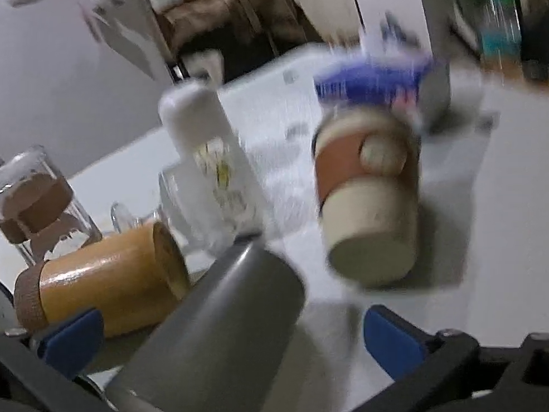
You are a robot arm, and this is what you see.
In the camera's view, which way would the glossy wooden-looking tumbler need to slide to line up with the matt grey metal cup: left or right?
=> Right.
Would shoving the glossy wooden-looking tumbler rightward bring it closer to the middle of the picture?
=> Yes.
